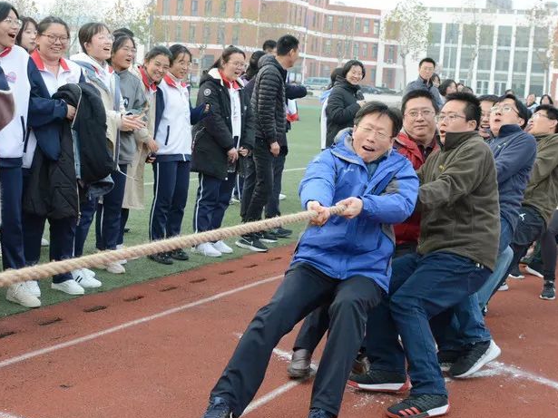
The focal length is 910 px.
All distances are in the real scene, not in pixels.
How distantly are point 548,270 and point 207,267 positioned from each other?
3235mm

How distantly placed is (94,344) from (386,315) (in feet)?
6.23

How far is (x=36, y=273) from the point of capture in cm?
323

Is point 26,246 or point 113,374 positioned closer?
point 113,374

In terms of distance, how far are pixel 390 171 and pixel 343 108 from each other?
17.1 ft

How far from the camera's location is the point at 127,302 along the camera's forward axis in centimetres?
706

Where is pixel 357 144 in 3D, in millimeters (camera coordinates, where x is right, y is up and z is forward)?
(430, 352, 4963)

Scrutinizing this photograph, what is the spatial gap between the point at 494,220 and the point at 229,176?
4.68 m

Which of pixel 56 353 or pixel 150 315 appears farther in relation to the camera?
pixel 150 315

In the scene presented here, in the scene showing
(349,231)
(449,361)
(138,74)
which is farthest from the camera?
(138,74)

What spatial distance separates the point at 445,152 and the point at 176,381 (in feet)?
6.96

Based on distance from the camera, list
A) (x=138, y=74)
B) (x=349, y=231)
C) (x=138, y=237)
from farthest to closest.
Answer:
1. (x=138, y=237)
2. (x=138, y=74)
3. (x=349, y=231)

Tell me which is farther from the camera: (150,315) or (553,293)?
(553,293)

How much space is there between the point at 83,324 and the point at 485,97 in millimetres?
4105

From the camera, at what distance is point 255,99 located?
955 cm

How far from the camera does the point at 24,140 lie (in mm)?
6559

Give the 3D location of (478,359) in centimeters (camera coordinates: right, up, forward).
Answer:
(129, -97, 590)

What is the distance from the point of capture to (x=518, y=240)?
24.5 ft

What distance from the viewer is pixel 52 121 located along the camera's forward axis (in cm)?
658

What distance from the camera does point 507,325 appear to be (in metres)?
7.48

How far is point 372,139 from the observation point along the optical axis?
4917 mm

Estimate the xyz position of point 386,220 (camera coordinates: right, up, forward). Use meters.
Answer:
(0.56, -0.06, 4.76)

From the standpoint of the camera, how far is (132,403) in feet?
16.1
